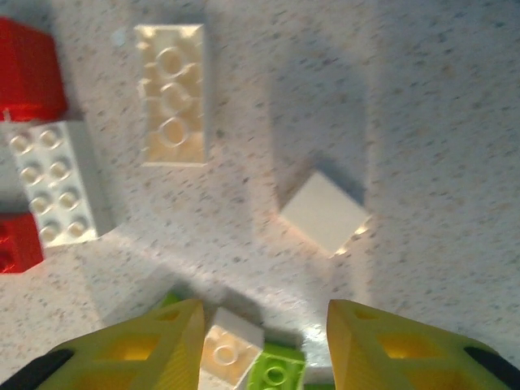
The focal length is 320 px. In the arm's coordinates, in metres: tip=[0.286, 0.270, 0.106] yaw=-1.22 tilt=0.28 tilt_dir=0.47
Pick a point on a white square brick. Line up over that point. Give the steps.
White square brick: pixel (325, 213)
Going straight down, the gripper lands at: (270, 228)
Error right in the picture ≈ 0.029 m
Error up in the picture ≈ 0.013 m
Picture right, in the arm's axes = (cos(yaw), sin(yaw)) = (cos(-1.22), sin(-1.22)) = (0.344, -0.939)
Picture up, in the arm's axes = (-sin(yaw), cos(yaw)) = (0.939, 0.344)
Move = error right · picture right + error up · picture up = 0.029 · (0.344, -0.939) + 0.013 · (0.939, 0.344) = (0.022, -0.023) m
Target = tip + move = (0.286, 0.270) + (0.022, -0.023) = (0.308, 0.247) m
Length of the move = √(0.022² + (-0.023)²) = 0.032 m
Lined up to begin with (within 0.02 m)? 0.032 ≥ 0.02, so no
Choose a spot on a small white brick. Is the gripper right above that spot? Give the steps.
Small white brick: pixel (231, 353)
Going straight down, the gripper lands at: (270, 228)
Error right in the picture ≈ -0.022 m
Error up in the picture ≈ -0.069 m
Picture right, in the arm's axes = (cos(yaw), sin(yaw)) = (cos(-1.22), sin(-1.22)) = (0.344, -0.939)
Picture up, in the arm's axes = (-sin(yaw), cos(yaw)) = (0.939, 0.344)
Move = error right · picture right + error up · picture up = -0.022 · (0.344, -0.939) + (-0.069) · (0.939, 0.344) = (-0.072, -0.003) m
Target = tip + move = (0.286, 0.270) + (-0.072, -0.003) = (0.214, 0.267) m
Length of the move = √((-0.072)² + (-0.003)²) = 0.072 m
Lined up (within 0.02 m)? 0.072 ≥ 0.02, so no
